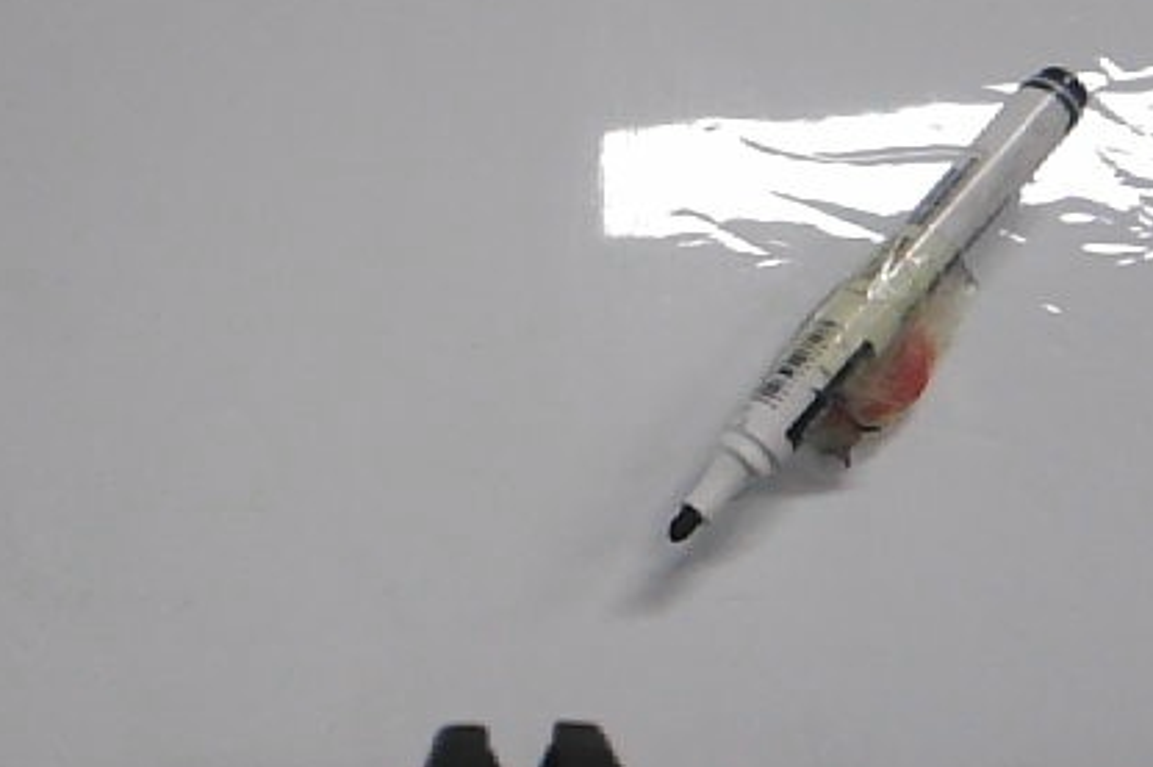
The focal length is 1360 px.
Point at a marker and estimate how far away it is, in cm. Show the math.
Location: (857, 322)
Opposite edges: (668, 527), (1080, 82)
Size in pixels = √((1080 - 668)² + (527 - 82)²) = 606 px
True size ≈ 13.4 cm
Distance = focal length × true size / size in pixels = 1360 × 13.4 / 606 = 30.1 cm
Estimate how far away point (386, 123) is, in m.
0.331
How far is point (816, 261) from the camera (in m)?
0.317
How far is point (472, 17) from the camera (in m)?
0.339
